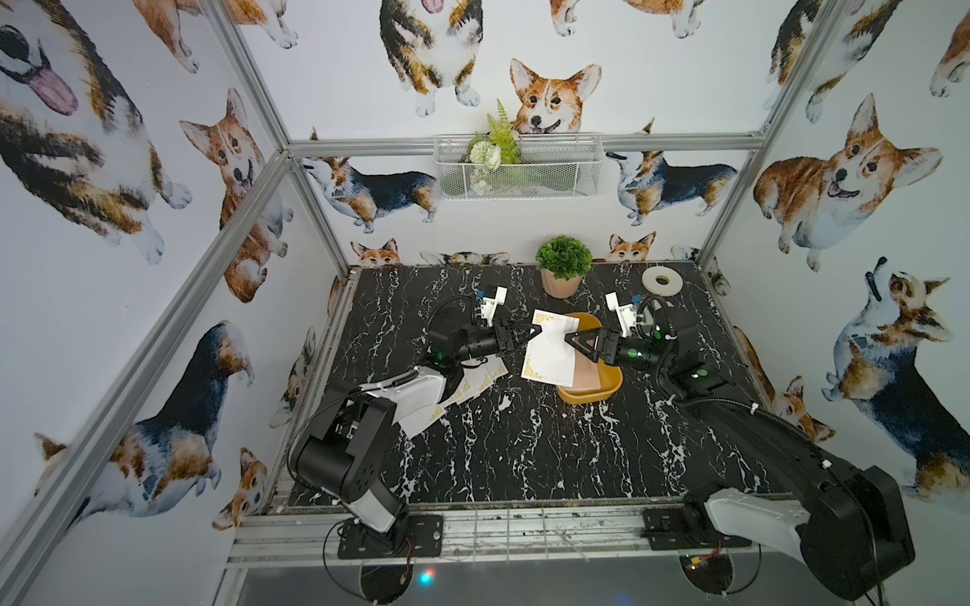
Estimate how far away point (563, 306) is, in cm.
114.5
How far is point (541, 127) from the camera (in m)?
0.932
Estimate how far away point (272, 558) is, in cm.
73.6
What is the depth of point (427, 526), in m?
0.759
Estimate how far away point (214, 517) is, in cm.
70.4
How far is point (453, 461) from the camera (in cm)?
84.7
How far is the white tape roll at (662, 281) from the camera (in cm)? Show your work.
Opposite edges: (641, 281), (683, 281)
Actual span ≈ 13.0 cm
Apparent span = 683 − 641 = 42 px
Focal length ≈ 380 px
Distance from the camera = focal length × actual span / apparent span = 380 × 13.0 / 42 = 117.6 cm
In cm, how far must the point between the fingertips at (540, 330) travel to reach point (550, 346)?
3.9
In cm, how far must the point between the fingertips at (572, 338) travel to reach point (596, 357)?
9.7
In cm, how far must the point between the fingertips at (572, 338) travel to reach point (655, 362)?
16.7
